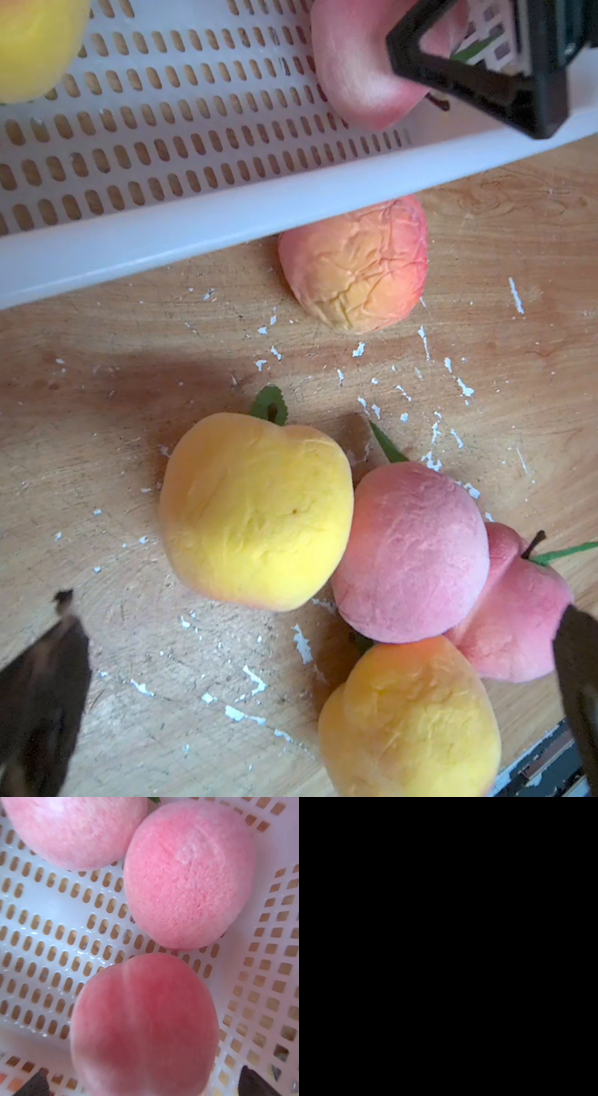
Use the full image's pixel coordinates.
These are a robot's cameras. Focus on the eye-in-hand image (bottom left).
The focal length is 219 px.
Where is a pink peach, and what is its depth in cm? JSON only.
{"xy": [143, 1031], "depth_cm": 9.6}
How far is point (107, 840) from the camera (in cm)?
11.7
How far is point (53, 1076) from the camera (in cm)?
14.3
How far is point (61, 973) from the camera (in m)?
0.165
